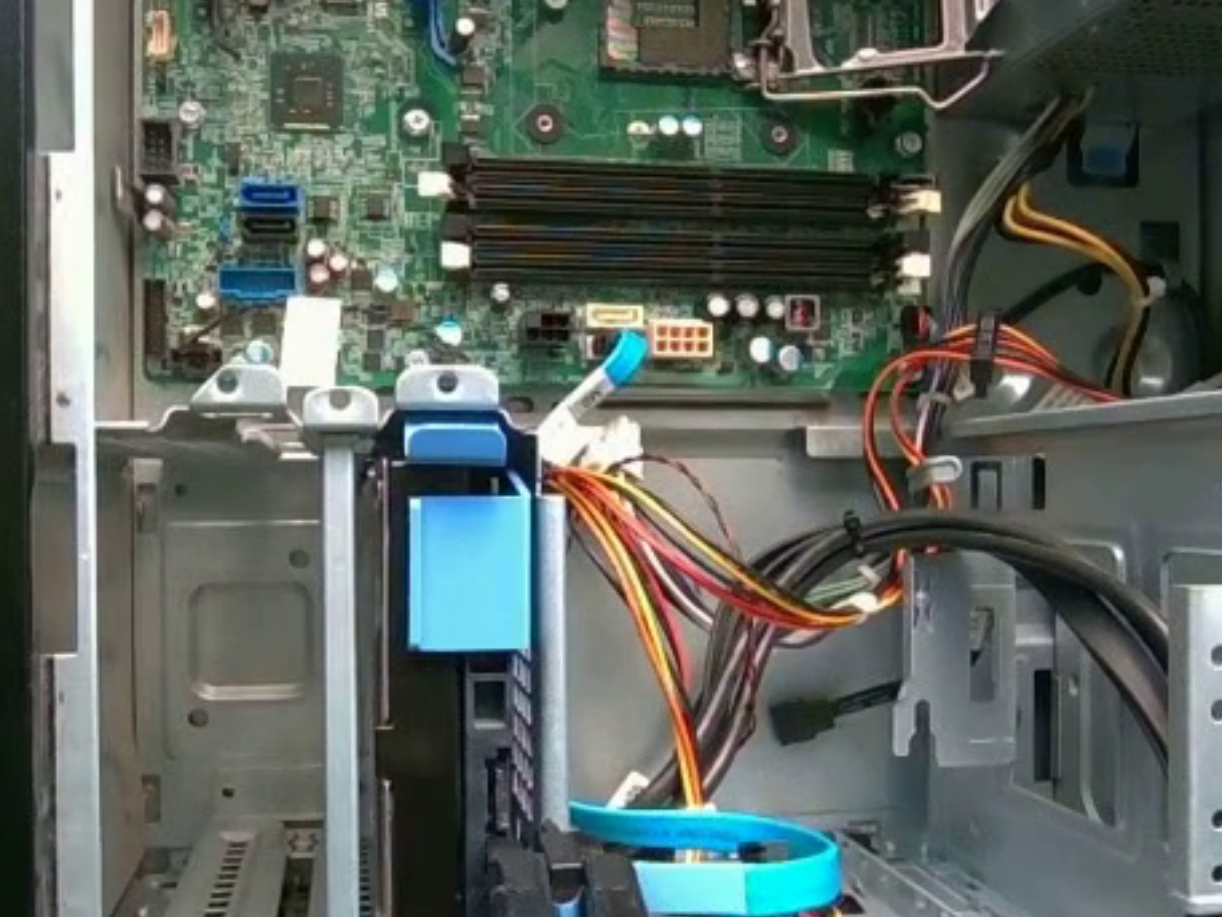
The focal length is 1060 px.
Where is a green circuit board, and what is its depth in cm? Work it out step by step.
Location: (298, 76)
Edges: (140, 111), (923, 111)
Span in pixels = 923 - 140 = 783 px
Actual span ≈ 24.3 cm
Depth = focal length · actual span / span in pixels = 1060 · 24.3 / 783 = 32.9 cm
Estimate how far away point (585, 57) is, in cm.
32.7
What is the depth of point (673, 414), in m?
0.341
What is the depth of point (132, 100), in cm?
30.6
